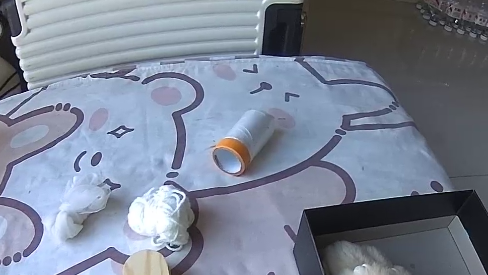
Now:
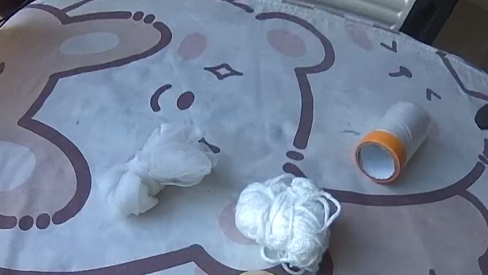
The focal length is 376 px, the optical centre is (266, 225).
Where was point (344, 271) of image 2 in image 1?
[213, 241]
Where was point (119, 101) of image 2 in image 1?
[54, 171]
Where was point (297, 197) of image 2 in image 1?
[159, 198]
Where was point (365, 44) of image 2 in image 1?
[230, 75]
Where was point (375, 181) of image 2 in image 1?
[234, 175]
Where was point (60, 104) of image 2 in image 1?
[16, 183]
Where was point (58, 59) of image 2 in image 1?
[9, 153]
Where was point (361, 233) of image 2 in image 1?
[225, 214]
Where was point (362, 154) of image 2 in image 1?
[219, 159]
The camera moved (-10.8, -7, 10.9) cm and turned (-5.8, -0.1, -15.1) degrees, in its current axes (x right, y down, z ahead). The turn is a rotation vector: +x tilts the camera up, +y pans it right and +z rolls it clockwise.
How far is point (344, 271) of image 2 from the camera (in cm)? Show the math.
In image 1: (213, 241)
Lens distortion: small
Without the rotation = (213, 241) rotated by (5.8, 0.1, 15.1) degrees = (216, 189)
Parallax in x = 216 - 344 = -128 px
Pixels from centre = 216 - 266 = -50 px
Depth = (focal length × move right - pixels from centre × move ahead) / parallax = (376 × (-10.8) - (-50) × 10.9) / (-128) = (-4060.8 - (-545)) / (-128) = -3515.8 / (-128) = 27.5 cm
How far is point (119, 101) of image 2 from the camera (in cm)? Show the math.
In image 1: (54, 171)
Lens distortion: too large to triangulate
Estimated depth ≈ 30.4 cm
